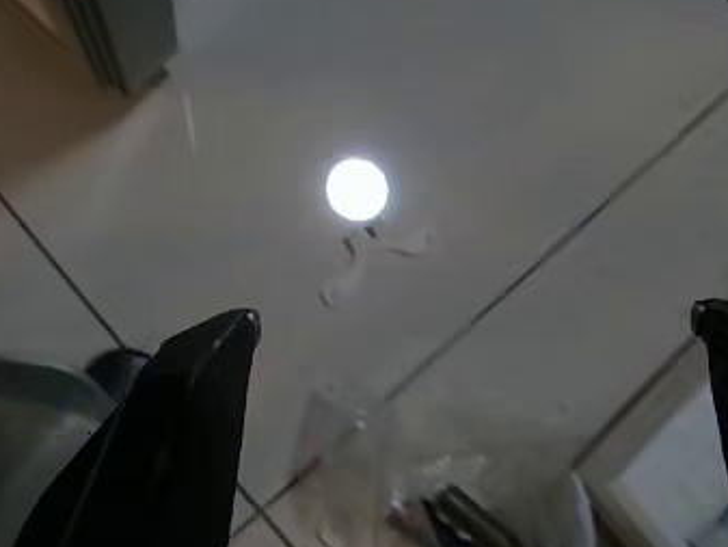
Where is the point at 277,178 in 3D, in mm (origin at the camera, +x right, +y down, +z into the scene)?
(-63, -71, 644)

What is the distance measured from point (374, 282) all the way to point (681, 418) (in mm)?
230

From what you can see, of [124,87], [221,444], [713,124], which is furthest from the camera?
[713,124]

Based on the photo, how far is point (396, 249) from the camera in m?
0.655

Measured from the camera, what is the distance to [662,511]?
579 mm

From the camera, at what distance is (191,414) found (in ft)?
0.297

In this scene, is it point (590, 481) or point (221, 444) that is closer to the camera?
point (221, 444)

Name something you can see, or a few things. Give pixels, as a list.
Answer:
- tiled floor [575,107]

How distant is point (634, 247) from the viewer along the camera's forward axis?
2.253ft

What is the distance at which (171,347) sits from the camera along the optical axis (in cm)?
10.5

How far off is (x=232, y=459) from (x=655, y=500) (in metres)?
0.533

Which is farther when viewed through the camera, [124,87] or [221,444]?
[124,87]

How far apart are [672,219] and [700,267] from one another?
1.71 inches

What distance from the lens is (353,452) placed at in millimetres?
634

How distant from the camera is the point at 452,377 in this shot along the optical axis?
2.121ft

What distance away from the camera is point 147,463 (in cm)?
8.3

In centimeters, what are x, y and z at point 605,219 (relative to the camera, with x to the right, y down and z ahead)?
(19.1, -4.3, 68.7)

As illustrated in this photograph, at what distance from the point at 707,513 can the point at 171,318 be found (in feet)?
1.241
